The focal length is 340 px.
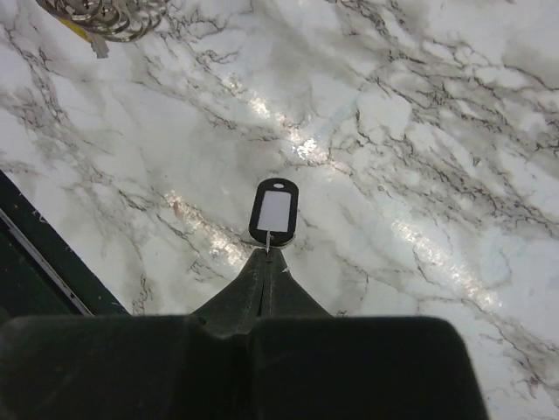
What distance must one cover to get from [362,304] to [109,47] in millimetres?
299

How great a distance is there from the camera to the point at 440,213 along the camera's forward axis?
0.249 metres

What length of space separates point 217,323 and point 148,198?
0.770 ft

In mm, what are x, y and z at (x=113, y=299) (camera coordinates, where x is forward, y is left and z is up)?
(288, 143, -74)

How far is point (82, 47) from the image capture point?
29.7 cm

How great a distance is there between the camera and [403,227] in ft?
0.830

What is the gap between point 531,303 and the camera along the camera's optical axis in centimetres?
23.8

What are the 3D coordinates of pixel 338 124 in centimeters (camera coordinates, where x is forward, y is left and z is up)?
(26.2, -4.3, 6.7)

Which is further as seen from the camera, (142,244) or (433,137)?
(142,244)

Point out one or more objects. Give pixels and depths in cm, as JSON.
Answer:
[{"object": "black tag", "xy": [272, 211], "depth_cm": 16.7}]

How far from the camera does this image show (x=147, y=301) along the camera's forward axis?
282 millimetres

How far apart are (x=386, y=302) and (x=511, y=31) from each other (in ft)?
0.708

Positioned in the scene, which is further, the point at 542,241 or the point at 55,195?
the point at 55,195

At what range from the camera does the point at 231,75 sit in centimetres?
27.6

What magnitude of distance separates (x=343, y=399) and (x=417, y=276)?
0.797 ft

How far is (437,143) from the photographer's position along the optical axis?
25.1 cm

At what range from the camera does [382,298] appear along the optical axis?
254 mm
